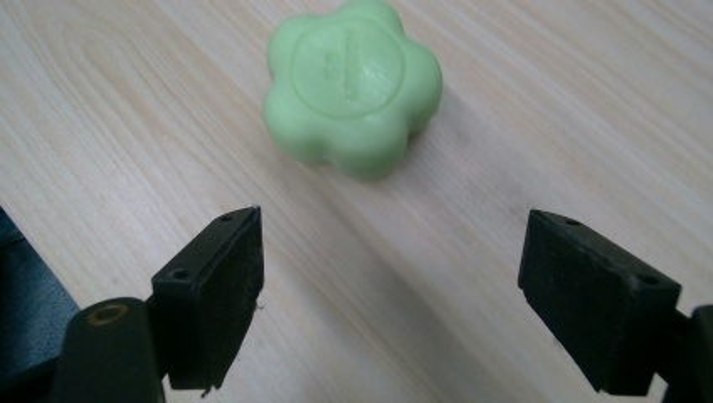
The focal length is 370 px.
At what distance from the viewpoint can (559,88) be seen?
0.522 feet

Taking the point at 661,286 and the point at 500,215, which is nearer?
the point at 661,286

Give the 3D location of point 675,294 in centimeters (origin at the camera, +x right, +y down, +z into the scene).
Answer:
(5.3, 1.6, 6.1)

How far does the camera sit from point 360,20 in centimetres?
12.7

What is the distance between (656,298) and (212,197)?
0.145m

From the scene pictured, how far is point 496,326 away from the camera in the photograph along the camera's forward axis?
0.143 meters

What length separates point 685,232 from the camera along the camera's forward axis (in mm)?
148

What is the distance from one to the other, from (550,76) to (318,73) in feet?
0.347

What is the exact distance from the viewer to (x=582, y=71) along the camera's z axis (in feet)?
0.524

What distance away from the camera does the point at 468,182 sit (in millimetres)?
153

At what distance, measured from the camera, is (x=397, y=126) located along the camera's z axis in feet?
0.398

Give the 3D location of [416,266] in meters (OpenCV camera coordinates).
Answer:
(0.024, 0.026, 0.147)

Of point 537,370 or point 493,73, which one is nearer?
point 537,370

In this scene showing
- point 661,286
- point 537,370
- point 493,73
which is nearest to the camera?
point 661,286

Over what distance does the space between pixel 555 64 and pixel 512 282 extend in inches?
3.86

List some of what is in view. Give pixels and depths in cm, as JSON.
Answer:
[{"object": "soap", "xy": [353, 83], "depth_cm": 12.1}]

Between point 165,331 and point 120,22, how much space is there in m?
0.169

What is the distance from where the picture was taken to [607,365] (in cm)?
6.7
